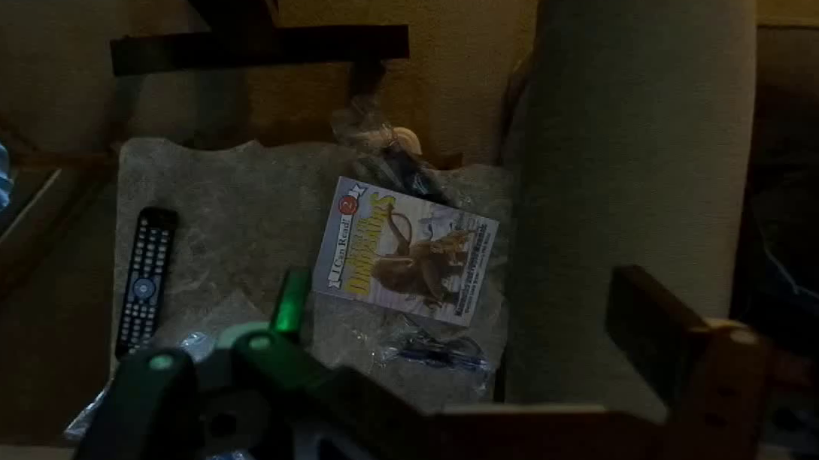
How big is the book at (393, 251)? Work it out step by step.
Actual size ≈ 23.0 cm
Opposite edges: (324, 233), (483, 275)
Apparent size = √((483 - 324)² + (275 - 233)²) = 164 px
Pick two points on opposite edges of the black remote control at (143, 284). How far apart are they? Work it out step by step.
Actual size ≈ 4.8 cm
Opposite edges: (126, 281), (163, 288)
Apparent size = √((163 - 126)² + (288 - 281)²) = 38 px
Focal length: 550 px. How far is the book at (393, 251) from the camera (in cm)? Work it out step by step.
Depth = focal length × actual size / apparent size = 550 × 23.0 / 164 = 77.1 cm
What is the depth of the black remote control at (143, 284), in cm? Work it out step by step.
Depth = focal length × actual size / apparent size = 550 × 4.8 / 38 = 69.5 cm
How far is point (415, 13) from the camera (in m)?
1.297
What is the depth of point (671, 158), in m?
0.626
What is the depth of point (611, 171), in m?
0.633
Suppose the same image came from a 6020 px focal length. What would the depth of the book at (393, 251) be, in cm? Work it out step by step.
Depth = focal length × actual size / apparent size = 6020 × 23.0 / 164 = 844.3 cm
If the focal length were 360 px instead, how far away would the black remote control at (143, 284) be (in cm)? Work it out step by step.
Depth = focal length × actual size / apparent size = 360 × 4.8 / 38 = 45.5 cm
